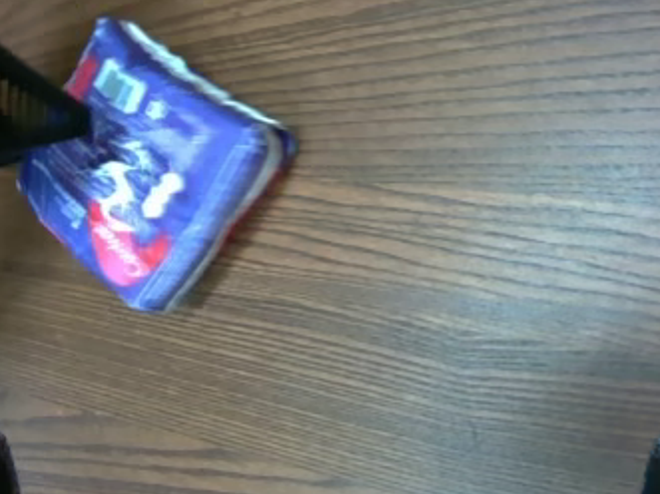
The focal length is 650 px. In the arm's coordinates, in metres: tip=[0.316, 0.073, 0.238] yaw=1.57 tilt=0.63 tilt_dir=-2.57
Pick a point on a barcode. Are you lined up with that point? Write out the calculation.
Barcode: at (120, 86)
Where the gripper would land, going straight down: (508, 344)
Gap right in the picture ≈ -0.200 m
Gap up in the picture ≈ 0.138 m
Picture right, in the arm's axes = (cos(yaw), sin(yaw)) = (cos(1.57), sin(1.57)) = (0.001, 1.000)
Picture up, in the arm's axes = (-sin(yaw), cos(yaw)) = (-1.000, 0.001)
Move = gap right × picture right + gap up × picture up = -0.200 × (0.001, 1.000) + 0.138 × (-1.000, 0.001) = (-0.138, -0.200) m
New position = tip + move = (0.316, 0.073) + (-0.138, -0.200) = (0.178, -0.127) m
Distance to move = √((-0.138)² + (-0.200)²) = 0.243 m
Lined up (within 0.02 m)? 0.243 ≥ 0.02, so no
